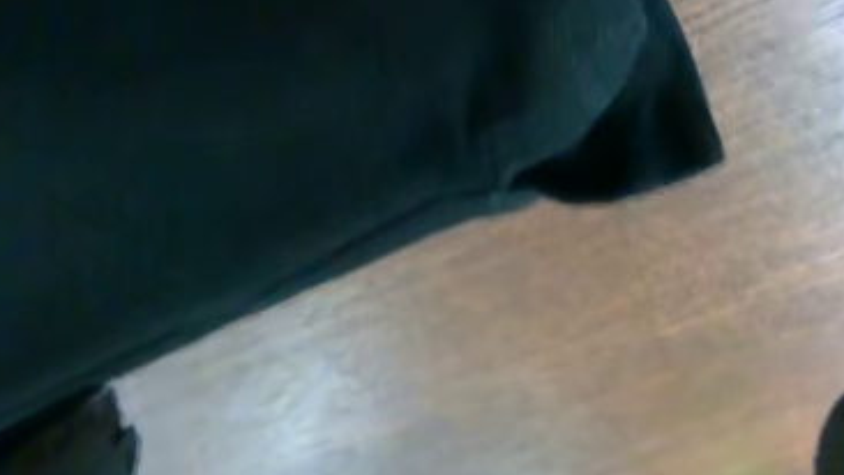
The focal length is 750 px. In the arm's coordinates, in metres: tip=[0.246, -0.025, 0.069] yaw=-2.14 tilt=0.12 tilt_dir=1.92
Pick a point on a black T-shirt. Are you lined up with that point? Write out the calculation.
Black T-shirt: at (206, 3)
Going straight down, the gripper lands at: (500, 136)
Gap right in the image ≈ -0.062 m
Gap up in the image ≈ 0.027 m
Image right, in the arm's axes = (cos(yaw), sin(yaw)) = (cos(-2.14), sin(-2.14)) = (-0.539, -0.842)
Image up, in the arm's axes = (-sin(yaw), cos(yaw)) = (0.842, -0.539)
Move = gap right · image right + gap up · image up = -0.062 · (-0.539, -0.842) + 0.027 · (0.842, -0.539) = (0.056, 0.038) m
New position = tip + move = (0.246, -0.025) + (0.056, 0.038) = (0.302, 0.013) m
Distance to move = √(0.056² + 0.038²) = 0.068 m
Lined up (within 0.02 m)? 0.068 ≥ 0.02, so no
